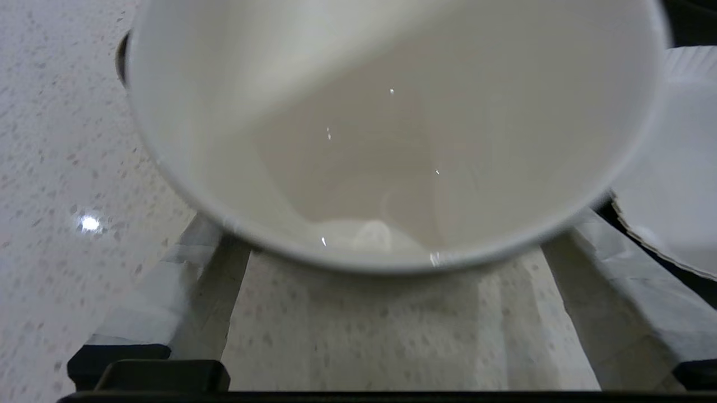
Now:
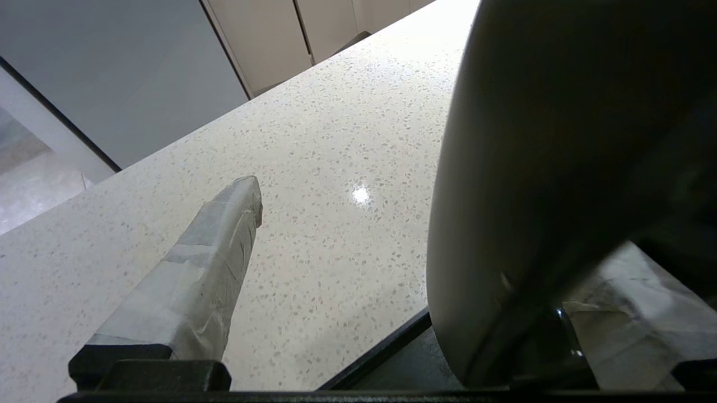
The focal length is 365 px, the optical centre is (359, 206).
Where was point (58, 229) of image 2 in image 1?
out of view
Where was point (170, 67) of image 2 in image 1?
out of view
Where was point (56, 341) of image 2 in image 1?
out of view
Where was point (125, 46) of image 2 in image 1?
out of view
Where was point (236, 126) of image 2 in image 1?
out of view
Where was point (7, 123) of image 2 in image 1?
out of view
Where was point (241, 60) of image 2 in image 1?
out of view
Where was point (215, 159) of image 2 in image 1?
out of view
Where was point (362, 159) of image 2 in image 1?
out of view
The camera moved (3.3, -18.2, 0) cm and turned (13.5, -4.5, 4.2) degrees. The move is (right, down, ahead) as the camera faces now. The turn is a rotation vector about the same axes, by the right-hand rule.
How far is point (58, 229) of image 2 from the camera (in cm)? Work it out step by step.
Match in image 1: out of view, so can't triangulate
Depth by eye ≈ 37.8 cm
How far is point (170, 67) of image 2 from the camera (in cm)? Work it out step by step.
Match in image 1: out of view, so can't triangulate
Depth by eye ≈ 130.7 cm
